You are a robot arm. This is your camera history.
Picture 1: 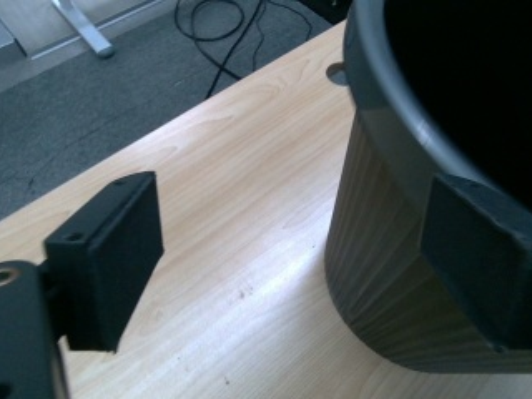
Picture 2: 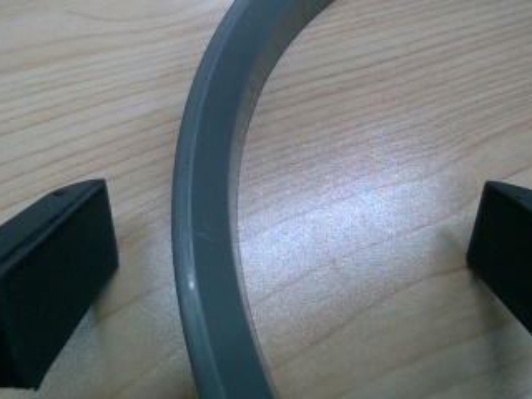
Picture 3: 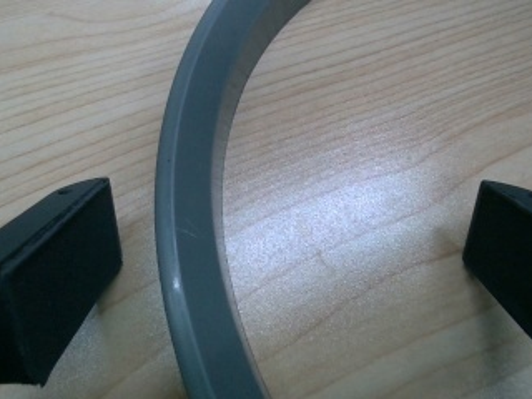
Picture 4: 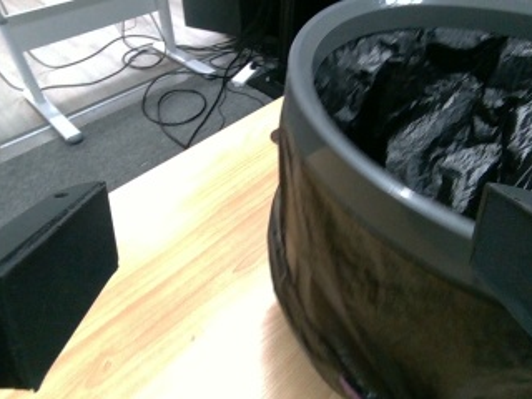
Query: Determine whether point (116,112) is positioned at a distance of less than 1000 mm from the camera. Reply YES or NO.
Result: NO
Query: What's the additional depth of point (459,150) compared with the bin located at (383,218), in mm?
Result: 139 mm
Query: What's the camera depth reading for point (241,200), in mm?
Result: 494 mm
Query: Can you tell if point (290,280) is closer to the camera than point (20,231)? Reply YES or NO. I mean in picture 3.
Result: NO
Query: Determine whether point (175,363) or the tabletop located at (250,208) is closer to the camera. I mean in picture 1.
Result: point (175,363)
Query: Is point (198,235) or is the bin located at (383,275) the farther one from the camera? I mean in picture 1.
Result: point (198,235)
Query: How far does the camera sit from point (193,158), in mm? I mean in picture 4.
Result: 549 mm
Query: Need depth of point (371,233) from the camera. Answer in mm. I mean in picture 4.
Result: 148 mm
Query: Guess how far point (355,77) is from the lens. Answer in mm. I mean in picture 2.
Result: 119 mm
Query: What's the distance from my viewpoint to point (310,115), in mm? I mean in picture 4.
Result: 160 mm
